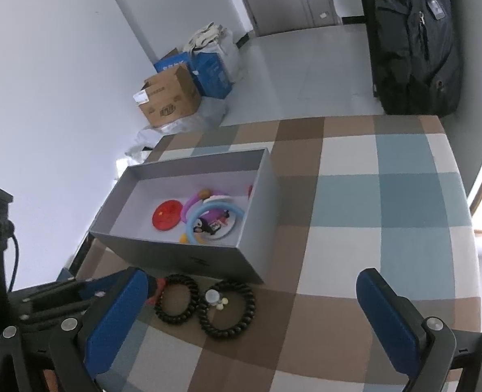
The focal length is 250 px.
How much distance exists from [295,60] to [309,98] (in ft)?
1.926

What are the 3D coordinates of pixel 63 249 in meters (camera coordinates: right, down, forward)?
(-0.762, 0.224, 0.859)

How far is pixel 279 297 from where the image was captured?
18.4cm

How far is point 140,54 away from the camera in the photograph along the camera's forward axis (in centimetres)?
112.6

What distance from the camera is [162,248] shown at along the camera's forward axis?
0.189 meters

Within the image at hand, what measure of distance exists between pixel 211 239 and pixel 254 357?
0.119 metres

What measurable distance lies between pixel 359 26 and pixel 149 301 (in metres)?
2.416

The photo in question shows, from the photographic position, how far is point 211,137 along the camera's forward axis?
37.6 centimetres

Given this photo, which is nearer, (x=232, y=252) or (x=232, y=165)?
(x=232, y=252)

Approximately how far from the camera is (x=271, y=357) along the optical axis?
0.503 feet

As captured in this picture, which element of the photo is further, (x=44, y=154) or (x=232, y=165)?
(x=44, y=154)

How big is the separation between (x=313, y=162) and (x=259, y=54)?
6.177ft

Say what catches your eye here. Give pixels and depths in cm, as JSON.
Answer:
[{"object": "box", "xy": [186, 260], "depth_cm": 19.6}, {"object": "desk", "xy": [348, 199], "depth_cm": 21.7}]

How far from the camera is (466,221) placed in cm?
14.8

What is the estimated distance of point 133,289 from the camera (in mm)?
92

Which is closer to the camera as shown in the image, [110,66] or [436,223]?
[436,223]

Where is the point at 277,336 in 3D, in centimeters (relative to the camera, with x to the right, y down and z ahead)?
(2.6, 10.4, 16.3)

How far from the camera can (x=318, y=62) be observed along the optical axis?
1.366 m
